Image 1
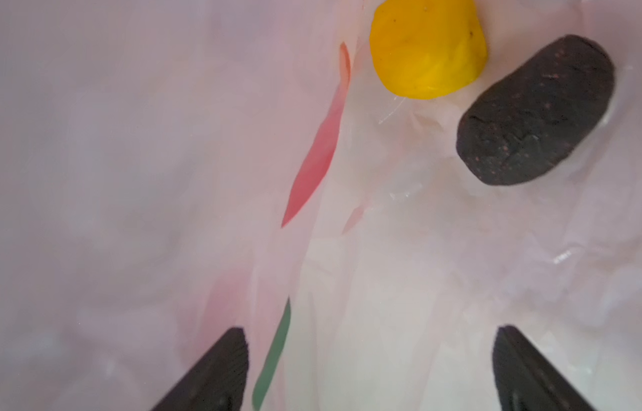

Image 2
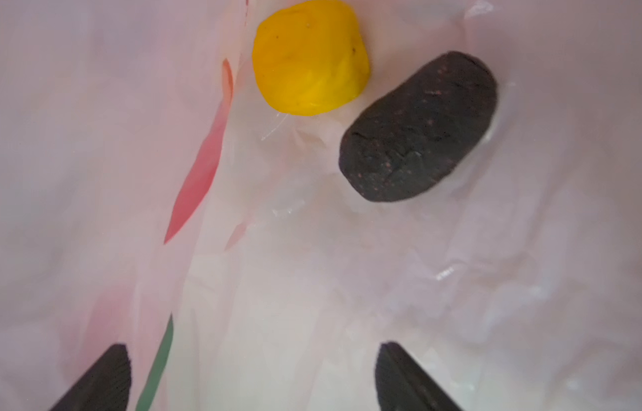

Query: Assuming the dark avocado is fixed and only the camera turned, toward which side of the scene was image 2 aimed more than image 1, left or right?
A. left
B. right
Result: B. right
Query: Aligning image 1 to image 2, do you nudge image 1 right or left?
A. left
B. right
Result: A. left
